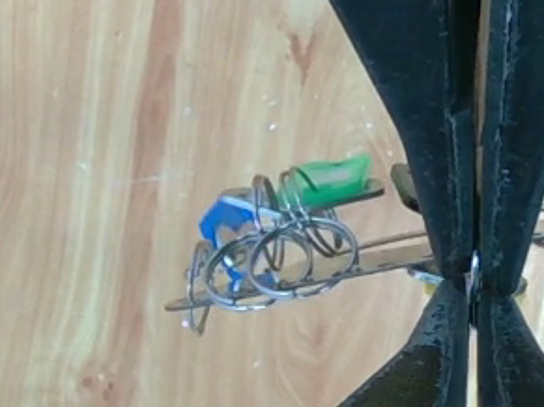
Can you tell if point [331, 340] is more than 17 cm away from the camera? yes
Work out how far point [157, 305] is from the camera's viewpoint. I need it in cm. 42.3 cm
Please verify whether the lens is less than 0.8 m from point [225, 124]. yes
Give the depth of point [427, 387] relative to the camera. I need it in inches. 3.7 in
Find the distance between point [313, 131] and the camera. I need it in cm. 39.2 cm
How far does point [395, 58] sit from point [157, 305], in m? 0.341 m
